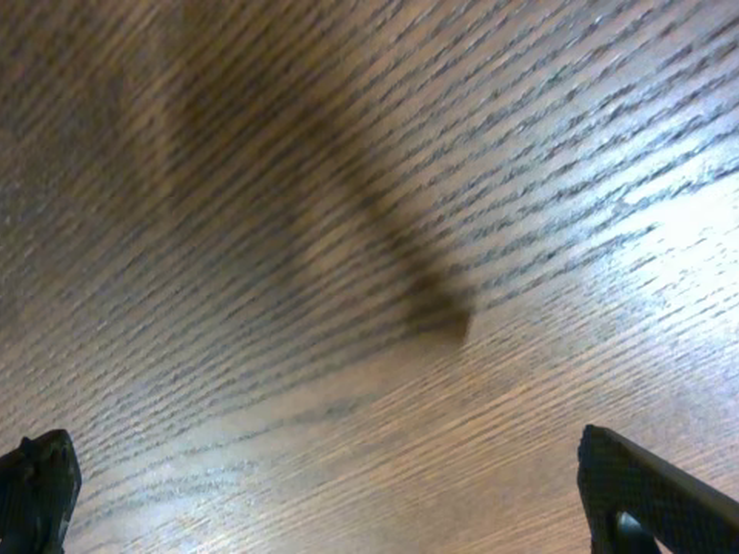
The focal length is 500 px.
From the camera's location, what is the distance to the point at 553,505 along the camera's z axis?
15.3 centimetres

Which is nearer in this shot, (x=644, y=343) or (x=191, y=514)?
(x=644, y=343)

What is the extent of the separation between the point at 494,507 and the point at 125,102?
145 millimetres

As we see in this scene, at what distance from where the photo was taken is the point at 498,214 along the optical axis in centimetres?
10.4

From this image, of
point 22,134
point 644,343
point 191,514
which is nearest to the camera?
point 22,134

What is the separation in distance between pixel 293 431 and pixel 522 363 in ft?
0.201

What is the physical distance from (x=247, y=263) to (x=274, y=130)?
30mm

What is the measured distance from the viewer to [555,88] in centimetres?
9.2

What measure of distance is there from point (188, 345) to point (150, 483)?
2.20 inches

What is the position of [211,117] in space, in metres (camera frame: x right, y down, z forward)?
(-0.030, -0.030, 0.091)

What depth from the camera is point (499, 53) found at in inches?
3.49

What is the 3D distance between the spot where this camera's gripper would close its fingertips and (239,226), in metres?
0.049

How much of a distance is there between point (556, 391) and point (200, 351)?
0.290ft

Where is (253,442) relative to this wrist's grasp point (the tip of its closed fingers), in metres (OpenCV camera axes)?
(-0.021, 0.011, 0.040)

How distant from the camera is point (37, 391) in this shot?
12.2 centimetres

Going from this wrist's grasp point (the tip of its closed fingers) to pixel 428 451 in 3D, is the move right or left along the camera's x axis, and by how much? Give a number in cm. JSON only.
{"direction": "right", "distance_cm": 2.6}

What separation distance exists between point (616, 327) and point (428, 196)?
0.056 m

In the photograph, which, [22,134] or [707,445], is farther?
[707,445]

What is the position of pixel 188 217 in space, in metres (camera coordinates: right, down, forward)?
(-0.038, -0.012, 0.100)

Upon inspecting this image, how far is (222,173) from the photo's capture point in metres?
0.096

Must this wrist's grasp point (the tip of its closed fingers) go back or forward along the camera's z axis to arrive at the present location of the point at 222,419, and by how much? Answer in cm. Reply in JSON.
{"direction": "forward", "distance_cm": 3.5}

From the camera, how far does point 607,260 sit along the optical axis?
0.111 metres

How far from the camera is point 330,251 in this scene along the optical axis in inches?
4.18

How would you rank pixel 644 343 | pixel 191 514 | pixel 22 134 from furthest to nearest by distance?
pixel 191 514
pixel 644 343
pixel 22 134

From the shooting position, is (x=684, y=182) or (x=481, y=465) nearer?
(x=684, y=182)

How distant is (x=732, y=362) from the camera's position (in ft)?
0.417

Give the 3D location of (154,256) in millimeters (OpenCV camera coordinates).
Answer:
(-47, -5, 105)
